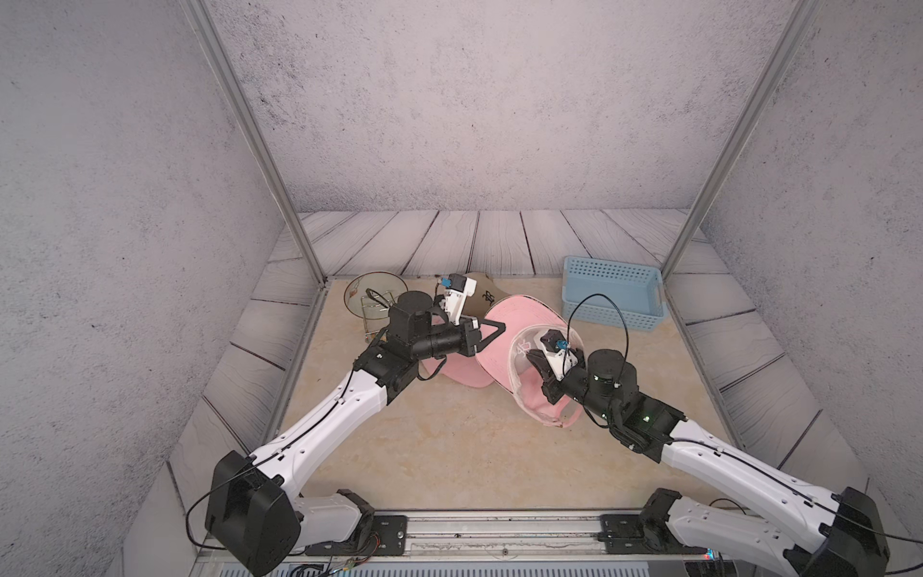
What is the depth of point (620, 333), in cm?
108.3
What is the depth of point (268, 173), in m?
0.953
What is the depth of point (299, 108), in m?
0.864
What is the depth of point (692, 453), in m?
0.497
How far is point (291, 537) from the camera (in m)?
0.439
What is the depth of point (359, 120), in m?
0.888
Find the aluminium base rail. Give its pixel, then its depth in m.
(387, 543), 0.733 m
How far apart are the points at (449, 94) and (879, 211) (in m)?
0.837
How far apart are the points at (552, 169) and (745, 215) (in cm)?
49.0
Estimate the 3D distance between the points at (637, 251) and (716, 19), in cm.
61.4
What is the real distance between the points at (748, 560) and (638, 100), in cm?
90.7
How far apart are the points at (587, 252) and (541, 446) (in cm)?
64.9
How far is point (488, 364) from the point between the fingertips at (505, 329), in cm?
7.4
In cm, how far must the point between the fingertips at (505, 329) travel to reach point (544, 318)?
7.8
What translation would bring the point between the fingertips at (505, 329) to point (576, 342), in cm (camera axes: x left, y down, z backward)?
-14.6, 2.8, -3.2
